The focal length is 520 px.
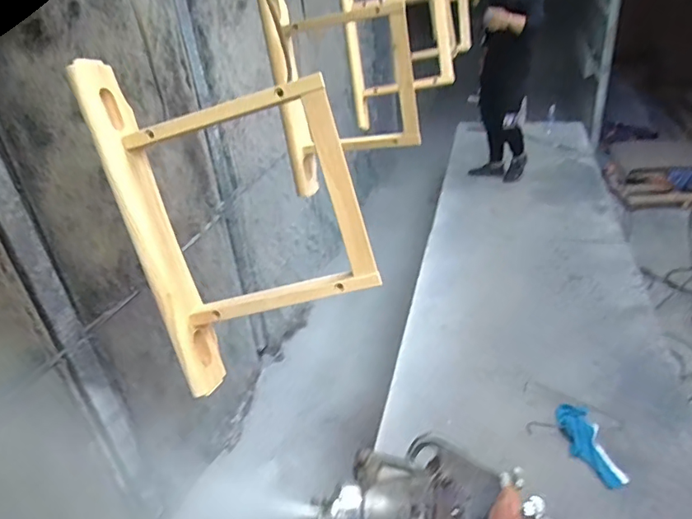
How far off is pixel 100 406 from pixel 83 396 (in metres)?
0.080

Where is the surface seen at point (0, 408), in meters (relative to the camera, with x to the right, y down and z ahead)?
(-0.939, 0.404, 1.412)

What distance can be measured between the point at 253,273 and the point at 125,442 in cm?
104.2

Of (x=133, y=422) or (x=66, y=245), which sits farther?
(x=133, y=422)

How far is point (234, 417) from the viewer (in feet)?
8.452

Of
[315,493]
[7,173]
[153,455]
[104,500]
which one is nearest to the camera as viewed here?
[7,173]

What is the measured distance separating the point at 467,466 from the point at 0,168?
147.5 cm

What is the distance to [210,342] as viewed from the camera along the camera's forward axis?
2.609ft

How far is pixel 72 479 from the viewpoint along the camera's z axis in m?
1.649

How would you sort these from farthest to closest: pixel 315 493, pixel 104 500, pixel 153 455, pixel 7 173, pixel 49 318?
pixel 315 493 > pixel 153 455 > pixel 104 500 > pixel 49 318 > pixel 7 173

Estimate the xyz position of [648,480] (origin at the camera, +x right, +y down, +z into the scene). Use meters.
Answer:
(0.919, 0.672, 1.578)

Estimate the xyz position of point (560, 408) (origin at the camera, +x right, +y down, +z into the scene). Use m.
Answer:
(0.749, 0.519, 1.813)

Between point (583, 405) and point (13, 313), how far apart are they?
5.987ft

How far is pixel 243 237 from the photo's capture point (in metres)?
2.587

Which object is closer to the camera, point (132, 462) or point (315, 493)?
point (132, 462)

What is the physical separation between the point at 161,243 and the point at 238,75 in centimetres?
192.9

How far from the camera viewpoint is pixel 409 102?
111.1 cm

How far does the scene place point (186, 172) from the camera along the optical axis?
2.076 m

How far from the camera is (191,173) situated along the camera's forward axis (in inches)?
82.62

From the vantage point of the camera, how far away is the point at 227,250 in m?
2.459

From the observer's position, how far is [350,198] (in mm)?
680

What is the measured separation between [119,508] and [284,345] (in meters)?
1.240

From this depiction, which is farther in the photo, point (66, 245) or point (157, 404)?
point (157, 404)
